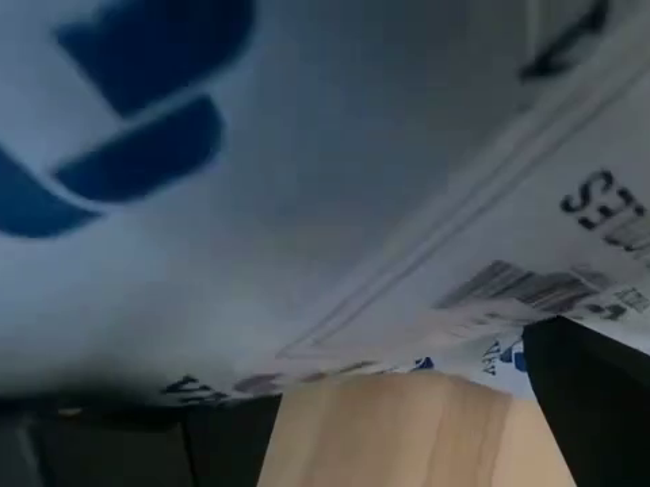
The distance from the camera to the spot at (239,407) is 7.5 centimeters.
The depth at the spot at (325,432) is 12.9 centimeters.
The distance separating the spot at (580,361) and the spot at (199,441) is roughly 6.6 centimeters.
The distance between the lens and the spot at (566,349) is 8.0 centimeters.
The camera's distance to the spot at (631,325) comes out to 9.3 centimeters.
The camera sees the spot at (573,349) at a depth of 7.8 centimeters.
